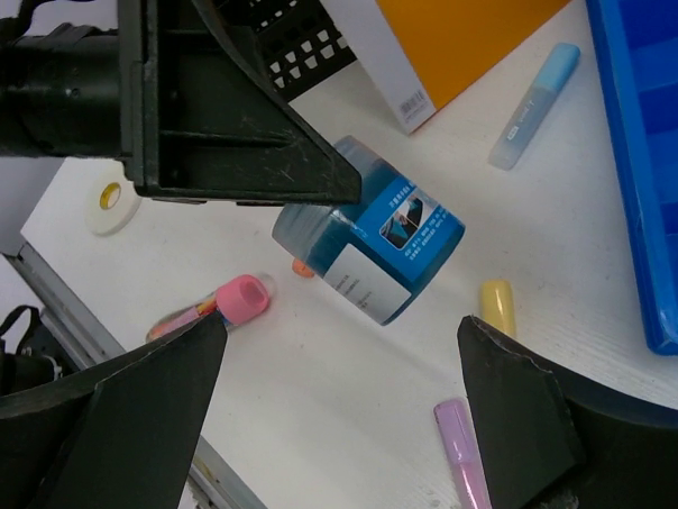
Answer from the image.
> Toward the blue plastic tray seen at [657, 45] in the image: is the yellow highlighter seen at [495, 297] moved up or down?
Up.
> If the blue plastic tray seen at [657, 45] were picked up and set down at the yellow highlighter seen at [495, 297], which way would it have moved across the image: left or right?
Left.
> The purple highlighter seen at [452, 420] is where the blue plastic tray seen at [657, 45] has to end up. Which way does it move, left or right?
Left.
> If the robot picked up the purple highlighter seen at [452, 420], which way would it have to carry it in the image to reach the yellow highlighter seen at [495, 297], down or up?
Up.
